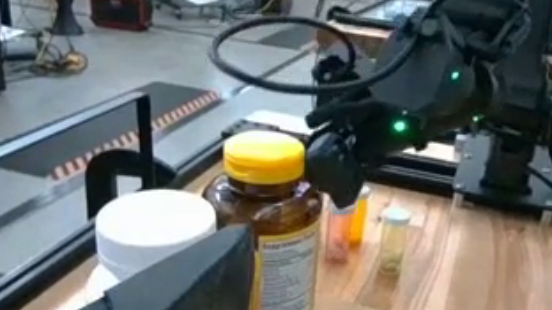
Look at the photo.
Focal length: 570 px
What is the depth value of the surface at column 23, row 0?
5.17 metres
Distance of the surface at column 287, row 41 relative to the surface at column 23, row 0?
2.19 metres
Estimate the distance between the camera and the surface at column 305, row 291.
0.37 metres
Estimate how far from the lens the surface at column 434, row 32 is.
0.38 metres
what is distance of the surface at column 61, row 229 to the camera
2.33 metres
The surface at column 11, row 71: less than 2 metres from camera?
nope
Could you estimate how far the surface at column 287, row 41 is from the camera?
5.16 metres
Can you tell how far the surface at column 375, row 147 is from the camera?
0.38 metres
